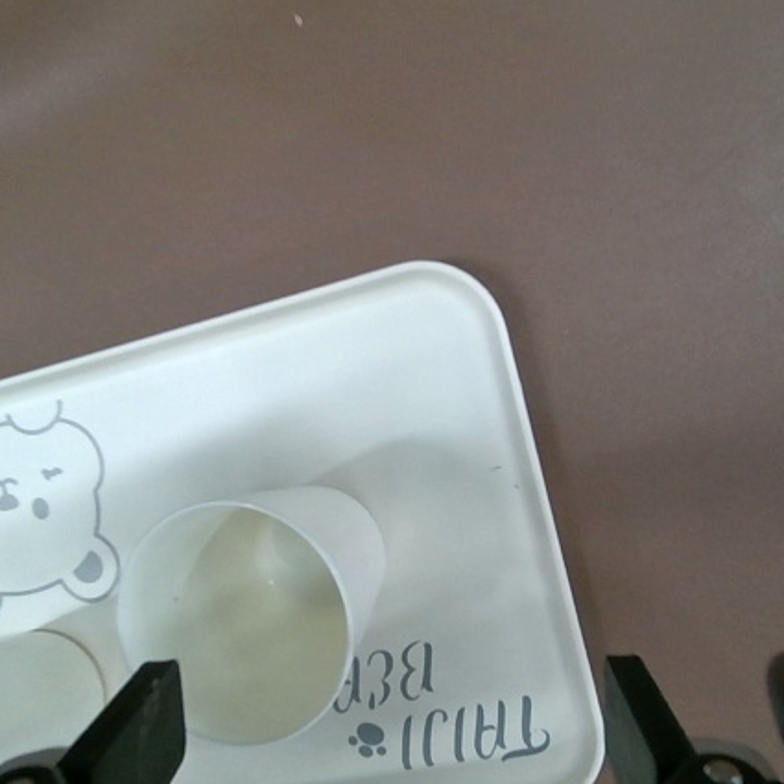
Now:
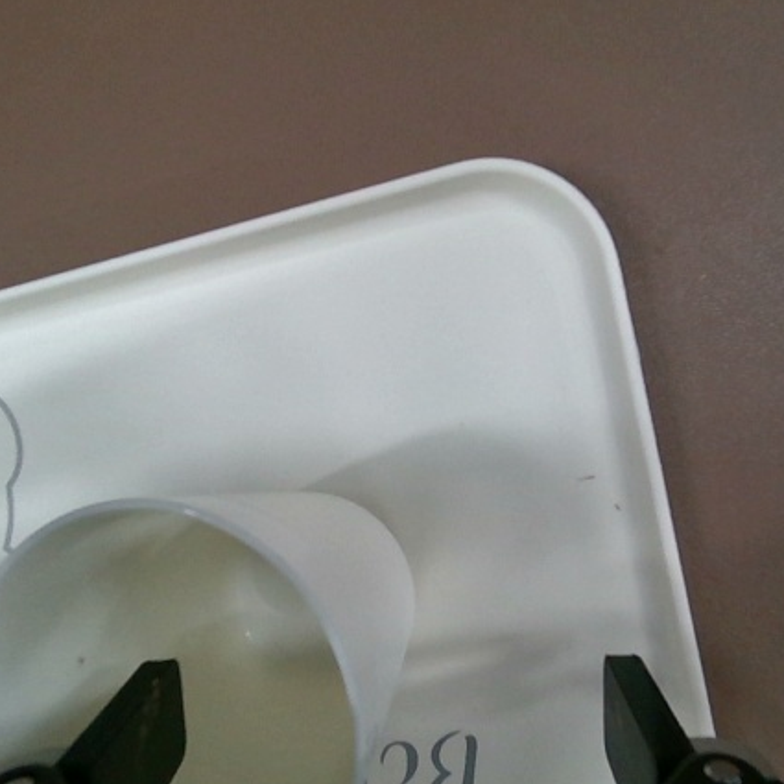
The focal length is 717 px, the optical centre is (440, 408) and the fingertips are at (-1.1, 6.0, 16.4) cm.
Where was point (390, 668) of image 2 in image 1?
[371, 603]
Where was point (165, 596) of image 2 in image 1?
[218, 559]
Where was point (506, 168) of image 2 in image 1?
[431, 267]
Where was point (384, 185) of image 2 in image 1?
[350, 280]
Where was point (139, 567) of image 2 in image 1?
[202, 540]
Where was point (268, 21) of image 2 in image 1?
[267, 162]
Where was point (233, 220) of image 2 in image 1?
[244, 305]
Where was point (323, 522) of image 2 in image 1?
[321, 506]
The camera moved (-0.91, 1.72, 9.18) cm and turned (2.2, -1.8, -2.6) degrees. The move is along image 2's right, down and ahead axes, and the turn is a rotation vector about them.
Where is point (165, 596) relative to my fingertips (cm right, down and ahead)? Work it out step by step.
In image 1: (218, 559)
Lens distortion: small
With the camera's turn undone = (218, 559) rotated by (-2.2, 1.8, 2.6) degrees = (233, 577)
Shift in x = 233 - 165 = 68 px
Pixels from centre = 233 - 440 = -207 px
Depth = (focal length * move right - pixels from centre * move ahead) / shift = (717 * (-0.91) - (-207) * 9.18) / 68 = (-652.47 - (-1900.26)) / 68 = 1247.79 / 68 = 18.3 cm
Right of the camera = (x - centre x) * depth / focal length = (165 - 440) * 18.3 / 717 = -7.0 cm
Down from the camera = (y - centre y) * depth / focal length = (596 - 408) * 18.3 / 717 = 4.8 cm
From the fingertips = (right, down, depth) - fingertips = (-7.0, 4.8, 18.3) - (-1.1, 6.0, 16.4) = (-5.9, -1.2, 1.9) cm
Between the fingers? no
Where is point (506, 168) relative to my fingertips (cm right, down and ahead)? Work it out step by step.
In image 1: (431, 267)
Lens distortion: small
With the camera's turn undone = (431, 267) rotated by (-2.2, 1.8, 2.6) degrees = (459, 296)
Shift in y = 296 - 168 = 128 px
Pixels from centre = 296 - 408 = -112 px
Depth = (focal length * move down - pixels from centre * move ahead) / shift = (717 * 1.72 - (-112) * 9.18) / 128 = (1233.24 - (-1028.16)) / 128 = 2261.4 / 128 = 17.7 cm
Right of the camera = (x - centre x) * depth / focal length = (506 - 440) * 17.7 / 717 = 1.6 cm
Down from the camera = (y - centre y) * depth / focal length = (168 - 408) * 17.7 / 717 = -5.9 cm
From the fingertips = (right, down, depth) - fingertips = (1.6, -5.9, 17.7) - (-1.1, 6.0, 16.4) = (2.7, -11.9, 1.3) cm
Between the fingers? no
